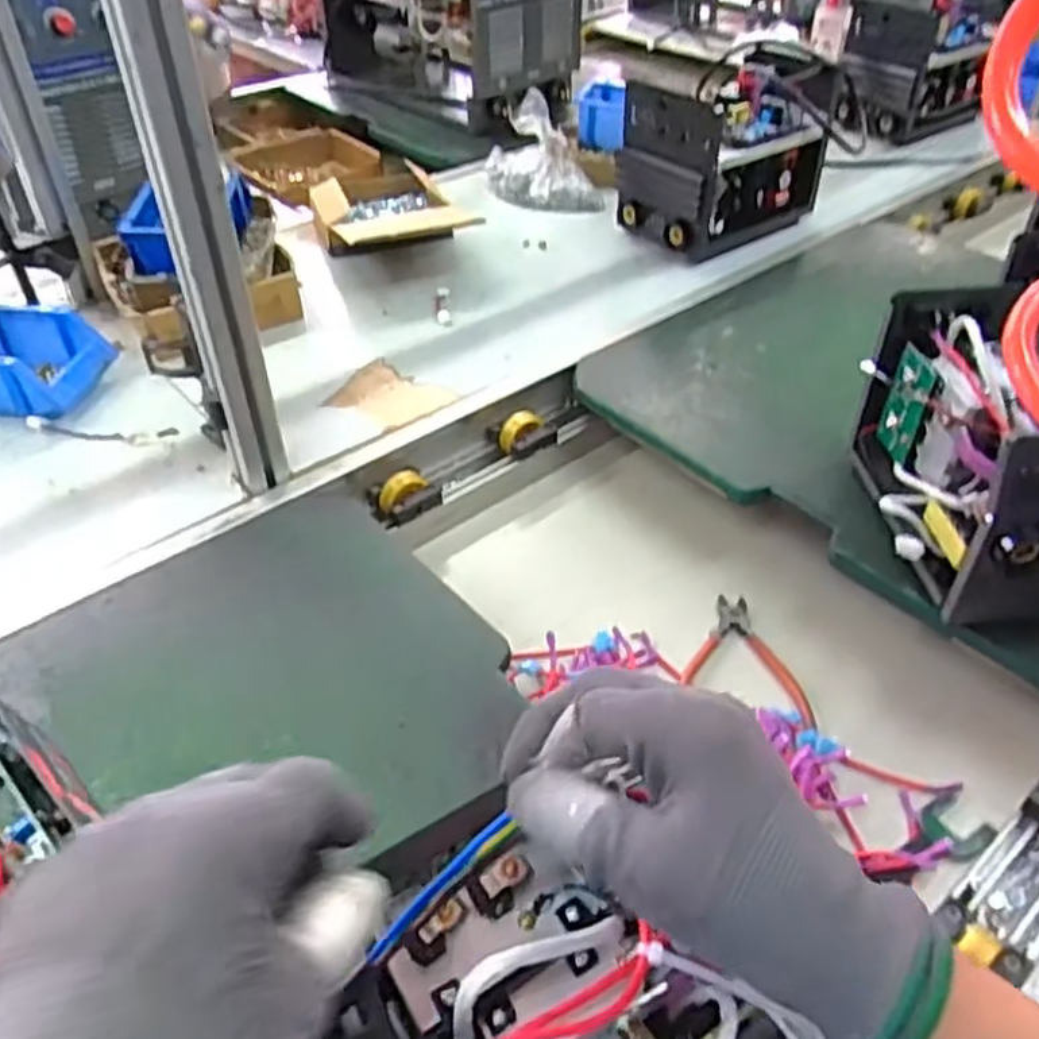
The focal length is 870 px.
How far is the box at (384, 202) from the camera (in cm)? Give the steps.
Opposite edges: (321, 242), (479, 214)
Real span ~ 21.1 cm
Span in pixels = sqrt((479 - 321)**2 + (242 - 214)**2) = 160 px
Distance from the camera = focal length * real span / span in pixels = 870 * 21.1 / 160 = 114.7 cm
